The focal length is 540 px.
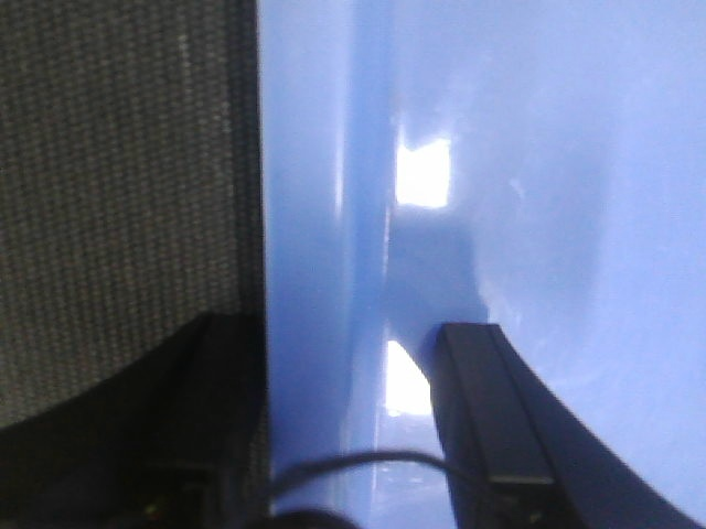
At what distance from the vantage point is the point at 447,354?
10.5 centimetres

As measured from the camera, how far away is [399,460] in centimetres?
12.9

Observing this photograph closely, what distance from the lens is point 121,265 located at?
12.1 cm

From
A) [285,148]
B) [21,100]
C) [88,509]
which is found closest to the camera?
[88,509]

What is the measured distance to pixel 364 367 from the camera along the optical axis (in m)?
0.11

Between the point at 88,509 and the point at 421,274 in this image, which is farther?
the point at 421,274

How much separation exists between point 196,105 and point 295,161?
0.128ft

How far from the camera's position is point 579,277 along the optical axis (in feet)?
0.41

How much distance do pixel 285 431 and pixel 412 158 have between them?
2.32 inches

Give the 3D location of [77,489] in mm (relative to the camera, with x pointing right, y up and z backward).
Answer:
(-30, -29, -63)

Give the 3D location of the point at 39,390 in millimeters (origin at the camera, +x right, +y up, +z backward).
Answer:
(-70, -35, -129)

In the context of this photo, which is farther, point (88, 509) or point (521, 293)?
point (521, 293)

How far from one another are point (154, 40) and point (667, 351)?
0.440 feet

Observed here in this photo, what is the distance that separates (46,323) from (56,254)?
0.02 meters

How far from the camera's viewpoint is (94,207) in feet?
0.39

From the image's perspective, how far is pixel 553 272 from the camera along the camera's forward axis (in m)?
0.12

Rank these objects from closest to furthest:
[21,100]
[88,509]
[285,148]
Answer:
[88,509] < [285,148] < [21,100]

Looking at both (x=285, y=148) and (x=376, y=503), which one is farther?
(x=376, y=503)

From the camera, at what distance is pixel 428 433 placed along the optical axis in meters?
0.13

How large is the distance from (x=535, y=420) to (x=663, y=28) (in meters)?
0.08

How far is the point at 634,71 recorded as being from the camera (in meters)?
0.11

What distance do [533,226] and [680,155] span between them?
3.4cm

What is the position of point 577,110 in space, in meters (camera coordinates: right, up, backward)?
(0.049, 0.027, -0.113)
